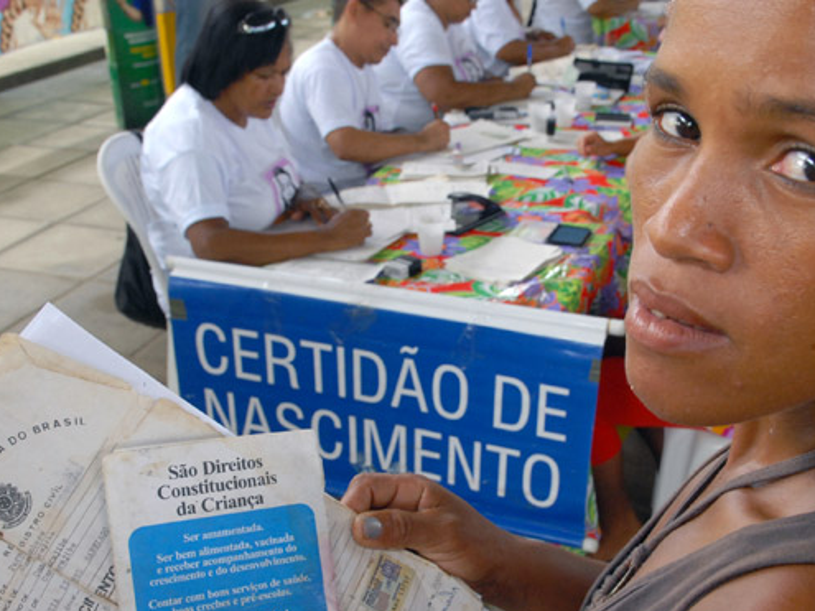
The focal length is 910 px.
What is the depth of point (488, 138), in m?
3.88
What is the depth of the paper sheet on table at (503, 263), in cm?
272.3
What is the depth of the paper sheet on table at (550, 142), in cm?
383.7
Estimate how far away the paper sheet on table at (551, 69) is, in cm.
489.5
